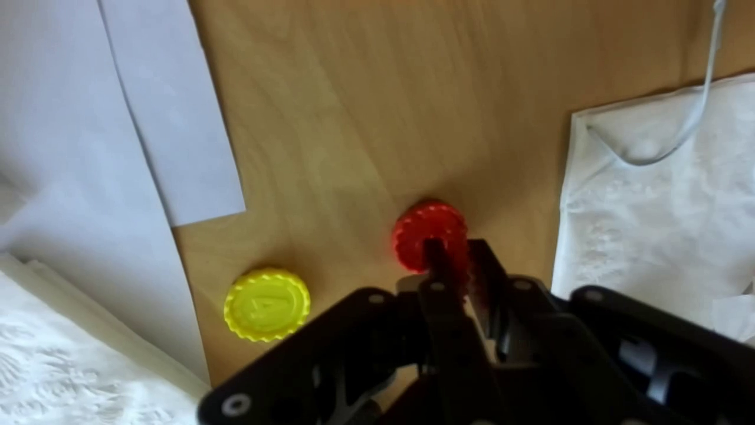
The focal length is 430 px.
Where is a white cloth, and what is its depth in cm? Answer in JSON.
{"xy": [85, 375], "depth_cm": 14.4}
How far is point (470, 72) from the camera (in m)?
0.148
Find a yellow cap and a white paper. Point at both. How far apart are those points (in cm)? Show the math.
Yellow cap: pixel (266, 310), depth ≈ 16.4 cm
White paper: pixel (158, 54), depth ≈ 11.9 cm
Difference in the image plane ≈ 8.2 cm
Depth difference = 16.4 − 11.9 = 4.5 cm
Distance = √(difference in the image plane² + depth difference²) = √(8.2² + 4.5²) = 9.4 cm
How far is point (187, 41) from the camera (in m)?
0.119
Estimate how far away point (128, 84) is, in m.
0.120
